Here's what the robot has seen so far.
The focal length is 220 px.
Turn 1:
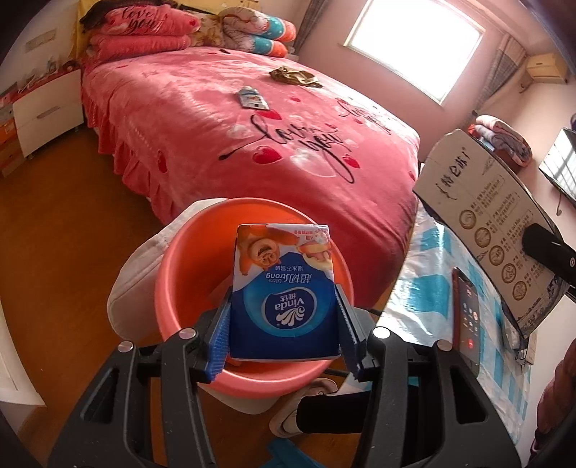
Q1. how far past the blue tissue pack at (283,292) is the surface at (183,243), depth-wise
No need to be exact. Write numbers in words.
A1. one hundred three millimetres

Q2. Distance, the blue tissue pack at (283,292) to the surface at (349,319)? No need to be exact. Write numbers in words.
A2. thirty-three millimetres

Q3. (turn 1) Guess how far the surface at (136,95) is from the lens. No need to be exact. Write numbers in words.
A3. four hundred seventy-six millimetres

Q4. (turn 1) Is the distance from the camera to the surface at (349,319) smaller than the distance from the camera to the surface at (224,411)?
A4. yes

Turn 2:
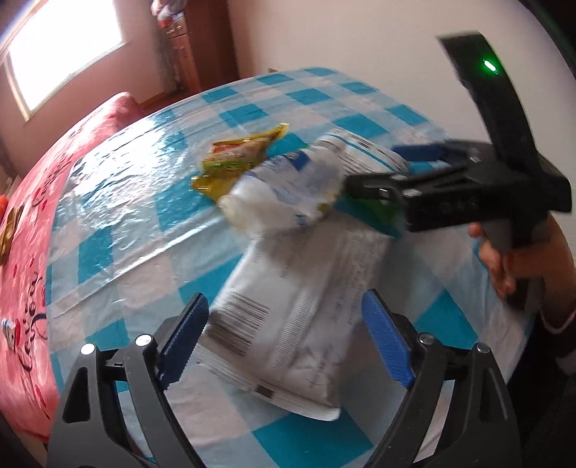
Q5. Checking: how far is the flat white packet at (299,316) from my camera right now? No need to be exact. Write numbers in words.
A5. one hundred nine millimetres

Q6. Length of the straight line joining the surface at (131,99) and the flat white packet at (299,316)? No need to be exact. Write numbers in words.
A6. one thousand six hundred fifty-seven millimetres

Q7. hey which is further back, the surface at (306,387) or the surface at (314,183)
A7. the surface at (314,183)

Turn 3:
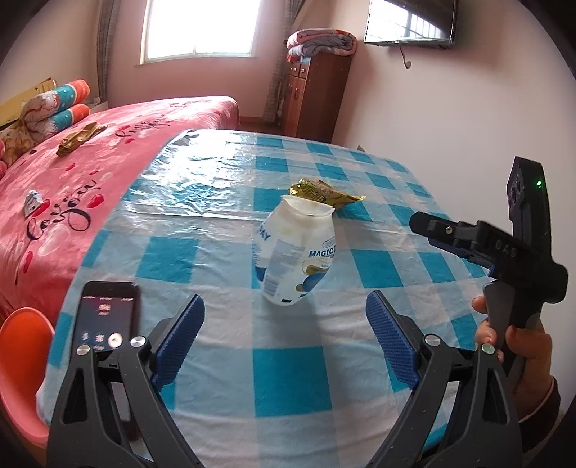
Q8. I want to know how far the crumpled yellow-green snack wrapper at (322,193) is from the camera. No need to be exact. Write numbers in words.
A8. two hundred seventy millimetres

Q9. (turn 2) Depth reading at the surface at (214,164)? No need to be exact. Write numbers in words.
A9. one hundred sixty-four millimetres

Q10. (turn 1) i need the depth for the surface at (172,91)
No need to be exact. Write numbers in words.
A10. four hundred ninety-four millimetres

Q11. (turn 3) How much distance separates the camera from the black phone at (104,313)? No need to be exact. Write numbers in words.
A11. one hundred twenty-nine millimetres

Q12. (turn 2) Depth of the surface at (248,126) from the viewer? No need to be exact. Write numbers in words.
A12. two hundred forty-nine millimetres

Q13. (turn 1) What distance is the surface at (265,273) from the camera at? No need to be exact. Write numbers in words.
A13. one hundred five millimetres

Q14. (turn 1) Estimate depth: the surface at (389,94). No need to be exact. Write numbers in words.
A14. two thousand sixty-nine millimetres

